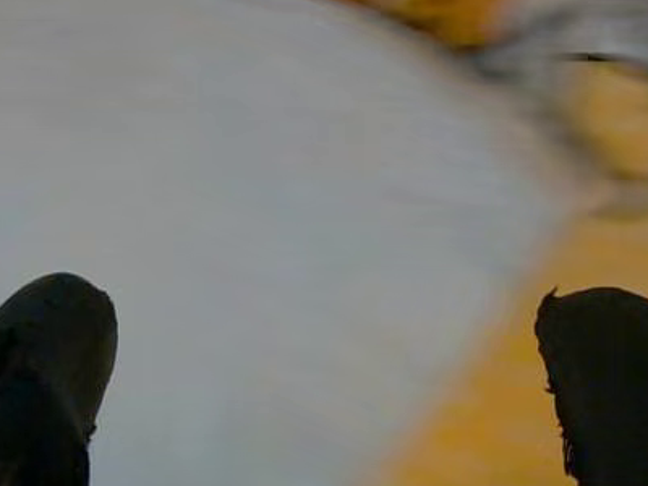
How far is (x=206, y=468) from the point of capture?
8.68 inches

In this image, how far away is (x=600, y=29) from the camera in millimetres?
358

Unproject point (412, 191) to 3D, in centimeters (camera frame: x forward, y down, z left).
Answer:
(34.5, -2.6, -4.5)

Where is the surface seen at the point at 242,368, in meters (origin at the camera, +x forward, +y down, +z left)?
(0.252, 0.049, 0.032)

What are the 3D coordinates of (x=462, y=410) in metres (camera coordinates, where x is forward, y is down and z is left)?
(0.224, 0.057, -0.047)

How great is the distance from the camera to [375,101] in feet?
1.38

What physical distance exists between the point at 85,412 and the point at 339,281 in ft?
0.69

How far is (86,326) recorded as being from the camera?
0.299ft

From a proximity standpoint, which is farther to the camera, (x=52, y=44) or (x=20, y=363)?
(x=52, y=44)

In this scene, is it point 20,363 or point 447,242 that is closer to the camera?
point 20,363

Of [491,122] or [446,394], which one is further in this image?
[491,122]

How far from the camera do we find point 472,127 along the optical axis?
39.5cm

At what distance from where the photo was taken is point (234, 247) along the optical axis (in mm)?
308

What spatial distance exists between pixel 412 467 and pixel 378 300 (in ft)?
0.28

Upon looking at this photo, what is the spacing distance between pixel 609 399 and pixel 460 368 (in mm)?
160

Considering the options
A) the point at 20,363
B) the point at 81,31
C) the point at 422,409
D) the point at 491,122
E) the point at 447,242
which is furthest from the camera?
the point at 81,31

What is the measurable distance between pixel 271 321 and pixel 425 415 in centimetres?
7.6

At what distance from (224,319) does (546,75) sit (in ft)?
0.83

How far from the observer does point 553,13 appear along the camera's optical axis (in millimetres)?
391

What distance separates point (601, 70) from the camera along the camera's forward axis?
346 mm

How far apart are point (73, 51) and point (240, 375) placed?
33.5cm

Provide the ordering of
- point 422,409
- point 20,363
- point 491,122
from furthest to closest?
point 491,122
point 422,409
point 20,363

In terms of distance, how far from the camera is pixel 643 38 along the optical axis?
1.128 feet
